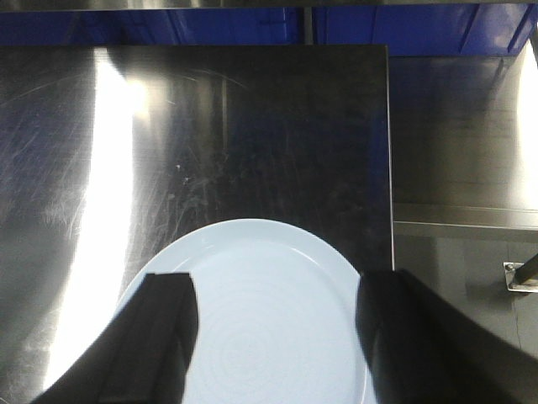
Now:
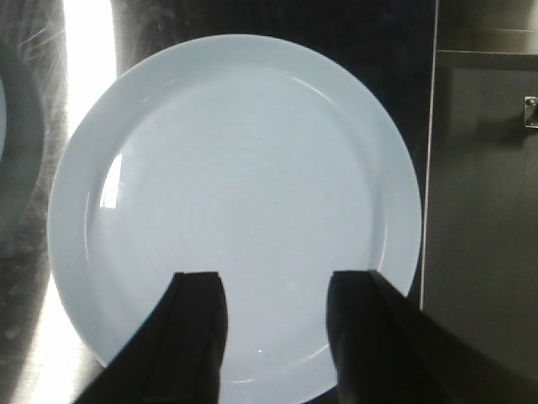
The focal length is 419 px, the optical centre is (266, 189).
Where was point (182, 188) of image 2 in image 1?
[205, 332]
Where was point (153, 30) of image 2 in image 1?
[191, 214]
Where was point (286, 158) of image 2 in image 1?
[286, 309]
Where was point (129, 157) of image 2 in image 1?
hidden
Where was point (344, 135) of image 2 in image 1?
[329, 291]
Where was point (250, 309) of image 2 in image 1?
out of view
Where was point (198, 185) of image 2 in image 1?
[218, 330]
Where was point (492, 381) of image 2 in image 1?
on the gripper
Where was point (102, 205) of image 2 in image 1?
hidden
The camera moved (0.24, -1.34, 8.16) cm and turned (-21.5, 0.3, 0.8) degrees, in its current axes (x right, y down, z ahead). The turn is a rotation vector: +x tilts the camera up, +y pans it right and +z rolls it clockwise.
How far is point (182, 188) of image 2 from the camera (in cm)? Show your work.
Match in image 1: (205, 332)
Lens distortion: small
Without the rotation = (205, 332) rotated by (21.5, -0.3, -0.8) degrees = (207, 170)
Disparity in x = 207 - 182 = 25 px
Pixels from centre = 207 - 266 = -59 px
Depth = (focal length * move right - pixels from centre * move ahead) / disparity = (419 * 0.24 - (-59) * 8.16) / 25 = (100.56 - (-481.44)) / 25 = 582 / 25 = 23.3 cm
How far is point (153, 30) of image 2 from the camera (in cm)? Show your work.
Match in image 1: (191, 214)
Lens distortion: small
Without the rotation = (191, 214) rotated by (21.5, -0.3, -0.8) degrees = (184, 53)
Disparity in x = 184 - 153 = 31 px
Pixels from centre = 184 - 266 = -82 px
Depth = (focal length * move right - pixels from centre * move ahead) / disparity = (419 * 0.24 - (-82) * 8.16) / 31 = (100.56 - (-669.12)) / 31 = 769.68 / 31 = 24.8 cm
